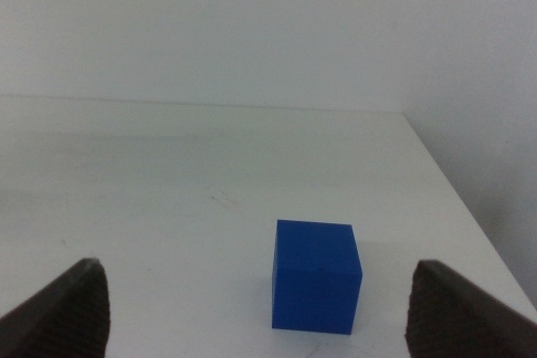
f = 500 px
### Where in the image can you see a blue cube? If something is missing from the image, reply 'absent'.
<316, 275>

